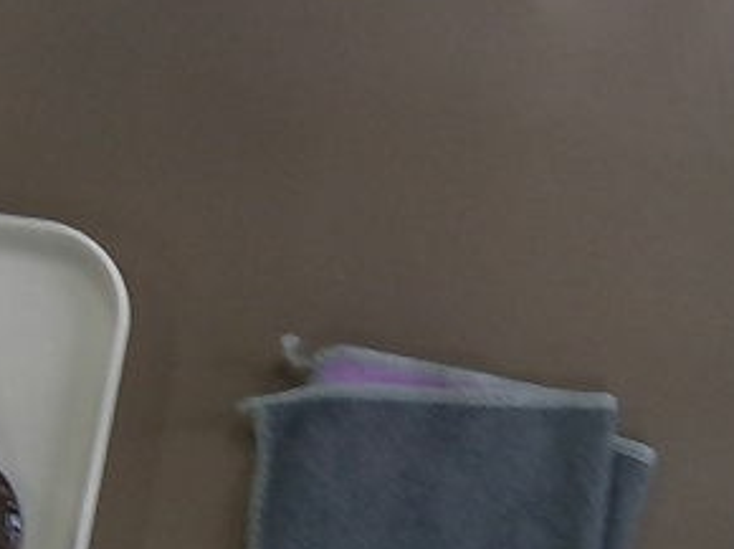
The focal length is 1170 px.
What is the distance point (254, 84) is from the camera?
0.442 m

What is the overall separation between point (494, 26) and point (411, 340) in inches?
4.77

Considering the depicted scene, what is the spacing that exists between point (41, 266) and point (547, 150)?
188 mm

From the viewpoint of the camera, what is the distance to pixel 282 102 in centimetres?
44.0

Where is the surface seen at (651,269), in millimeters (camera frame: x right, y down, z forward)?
(102, -2, 419)

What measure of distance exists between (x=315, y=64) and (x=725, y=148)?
0.153 meters

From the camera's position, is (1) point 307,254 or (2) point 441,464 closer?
(2) point 441,464

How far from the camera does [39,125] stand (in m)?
0.442

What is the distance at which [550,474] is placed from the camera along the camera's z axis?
39.5 centimetres

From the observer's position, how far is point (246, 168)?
0.435 meters

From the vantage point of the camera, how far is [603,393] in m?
0.410

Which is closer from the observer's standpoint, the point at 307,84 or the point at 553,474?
the point at 553,474

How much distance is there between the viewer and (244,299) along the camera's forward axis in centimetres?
42.4

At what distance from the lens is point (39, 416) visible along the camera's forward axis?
41.7 cm

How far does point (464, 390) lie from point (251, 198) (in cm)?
10.5

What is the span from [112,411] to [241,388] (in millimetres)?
46

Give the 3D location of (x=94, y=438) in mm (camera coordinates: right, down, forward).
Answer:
(-96, 58, 414)

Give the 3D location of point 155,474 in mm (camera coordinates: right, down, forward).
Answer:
(-75, 71, 412)

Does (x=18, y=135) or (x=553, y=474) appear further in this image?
(x=18, y=135)

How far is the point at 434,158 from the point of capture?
43.2 centimetres

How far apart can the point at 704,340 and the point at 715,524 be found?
0.214 feet
